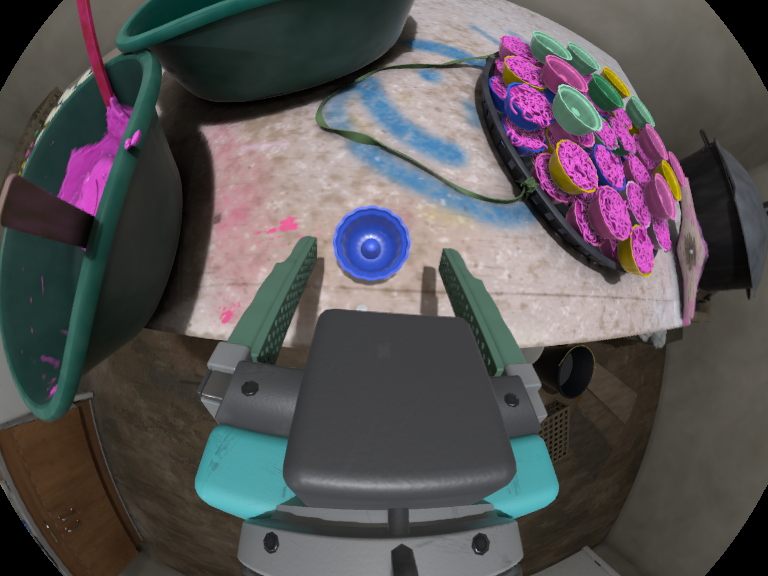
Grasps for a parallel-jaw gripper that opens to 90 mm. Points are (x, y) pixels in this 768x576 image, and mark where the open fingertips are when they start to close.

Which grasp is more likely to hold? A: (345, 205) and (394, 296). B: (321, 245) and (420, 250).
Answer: B

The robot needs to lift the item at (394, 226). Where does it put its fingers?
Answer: [[323, 242], [418, 254]]

